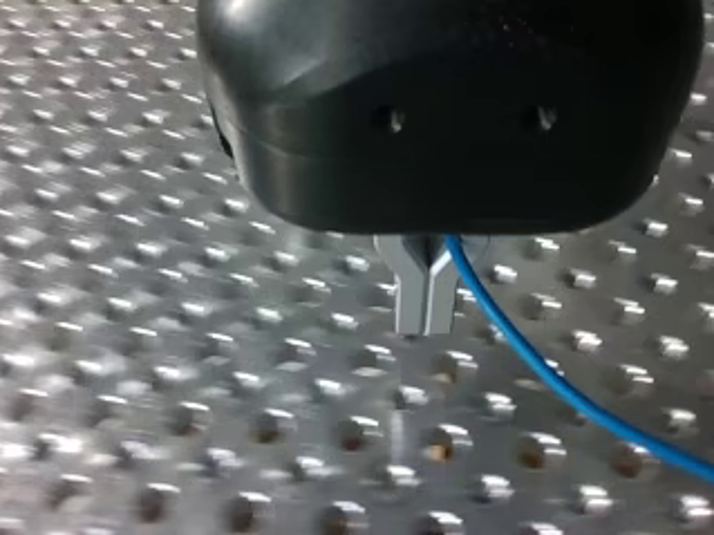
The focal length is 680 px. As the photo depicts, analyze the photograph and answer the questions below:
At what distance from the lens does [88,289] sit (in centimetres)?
18.9

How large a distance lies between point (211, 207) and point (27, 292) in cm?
5.6

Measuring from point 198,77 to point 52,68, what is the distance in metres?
0.060

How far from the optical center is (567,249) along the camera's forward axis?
0.607ft

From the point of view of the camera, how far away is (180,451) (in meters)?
0.155

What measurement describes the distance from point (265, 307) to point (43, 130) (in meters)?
0.116

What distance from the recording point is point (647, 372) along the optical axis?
0.158 m

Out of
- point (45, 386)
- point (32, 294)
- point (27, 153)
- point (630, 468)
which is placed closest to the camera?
point (630, 468)

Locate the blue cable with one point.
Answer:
[562,386]

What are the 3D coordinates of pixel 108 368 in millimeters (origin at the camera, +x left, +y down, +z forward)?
(62, 25, 171)

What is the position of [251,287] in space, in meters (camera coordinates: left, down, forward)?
(0.029, 0.005, 0.185)

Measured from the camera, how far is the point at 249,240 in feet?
0.648

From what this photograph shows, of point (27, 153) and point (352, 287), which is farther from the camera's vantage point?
point (27, 153)

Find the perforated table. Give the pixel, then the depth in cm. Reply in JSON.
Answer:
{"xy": [115, 334], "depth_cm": 17.8}

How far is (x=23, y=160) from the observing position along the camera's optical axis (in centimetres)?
22.8

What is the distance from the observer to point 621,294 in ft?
0.570

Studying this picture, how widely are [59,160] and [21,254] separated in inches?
1.66

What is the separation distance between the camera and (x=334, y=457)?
5.91 inches

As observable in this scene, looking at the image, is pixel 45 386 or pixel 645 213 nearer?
pixel 45 386
